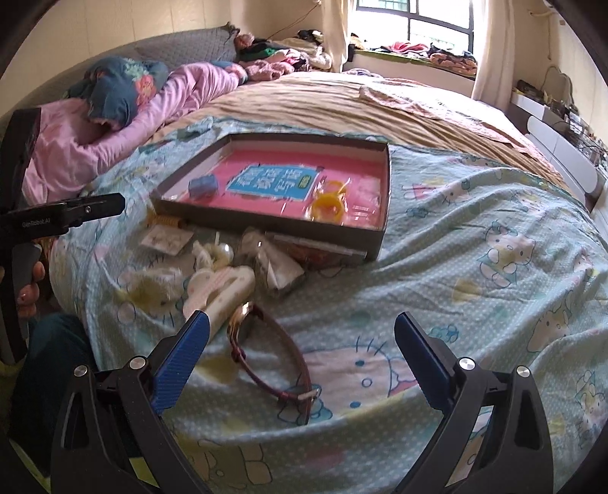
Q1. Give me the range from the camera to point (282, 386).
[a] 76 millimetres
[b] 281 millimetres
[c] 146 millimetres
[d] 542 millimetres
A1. c

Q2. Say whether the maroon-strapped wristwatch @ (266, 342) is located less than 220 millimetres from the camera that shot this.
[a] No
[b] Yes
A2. b

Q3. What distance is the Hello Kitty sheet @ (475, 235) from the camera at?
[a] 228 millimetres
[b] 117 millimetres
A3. a

